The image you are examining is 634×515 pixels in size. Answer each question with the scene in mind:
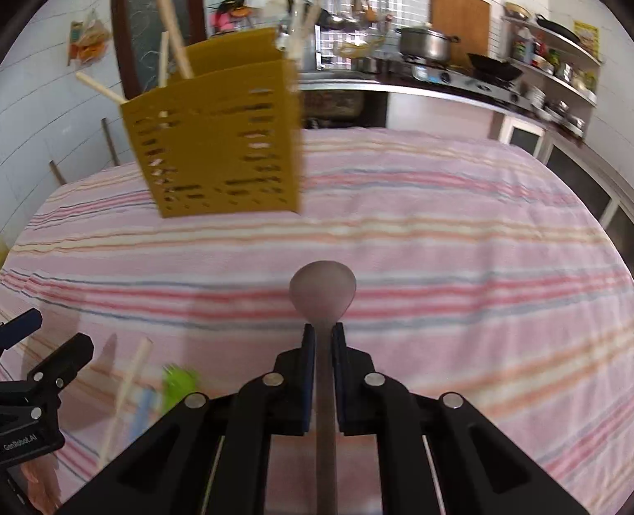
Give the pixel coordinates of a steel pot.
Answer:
(424, 43)

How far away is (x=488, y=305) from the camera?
142 mm

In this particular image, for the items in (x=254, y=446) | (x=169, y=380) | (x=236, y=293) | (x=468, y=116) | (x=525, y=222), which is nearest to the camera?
(x=254, y=446)

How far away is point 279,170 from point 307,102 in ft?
2.72

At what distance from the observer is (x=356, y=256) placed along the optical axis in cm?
17.7

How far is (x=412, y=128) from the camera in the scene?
0.88 metres

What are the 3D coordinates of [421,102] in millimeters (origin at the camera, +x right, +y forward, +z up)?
(401, 791, 604)

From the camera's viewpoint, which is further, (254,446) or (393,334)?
(393,334)

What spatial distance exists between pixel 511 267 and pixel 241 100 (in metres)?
0.24

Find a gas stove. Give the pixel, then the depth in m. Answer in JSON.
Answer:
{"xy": [465, 80], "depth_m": 0.739}

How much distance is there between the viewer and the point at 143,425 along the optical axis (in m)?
0.10

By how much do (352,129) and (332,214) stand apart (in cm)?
19.1

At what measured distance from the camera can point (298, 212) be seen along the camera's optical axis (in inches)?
8.61

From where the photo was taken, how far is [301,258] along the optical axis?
0.18 metres

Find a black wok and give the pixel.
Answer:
(495, 69)

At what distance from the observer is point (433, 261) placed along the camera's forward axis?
17.0 cm

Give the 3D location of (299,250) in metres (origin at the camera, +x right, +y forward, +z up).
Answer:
(-0.013, 0.183, 0.005)

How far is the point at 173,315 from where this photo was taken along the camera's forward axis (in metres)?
0.15

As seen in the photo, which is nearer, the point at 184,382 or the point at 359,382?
the point at 359,382

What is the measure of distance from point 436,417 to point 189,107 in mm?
227
